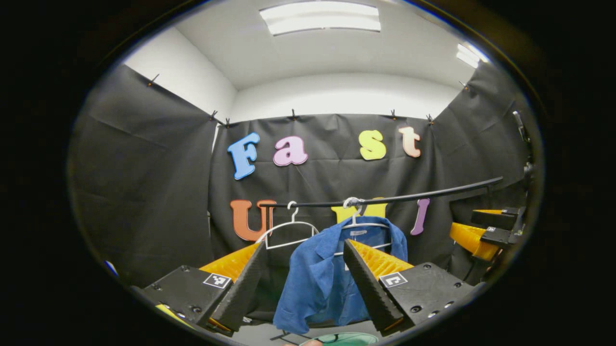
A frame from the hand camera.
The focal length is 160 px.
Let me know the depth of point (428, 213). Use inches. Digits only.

29.0

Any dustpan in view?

nope

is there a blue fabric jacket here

yep

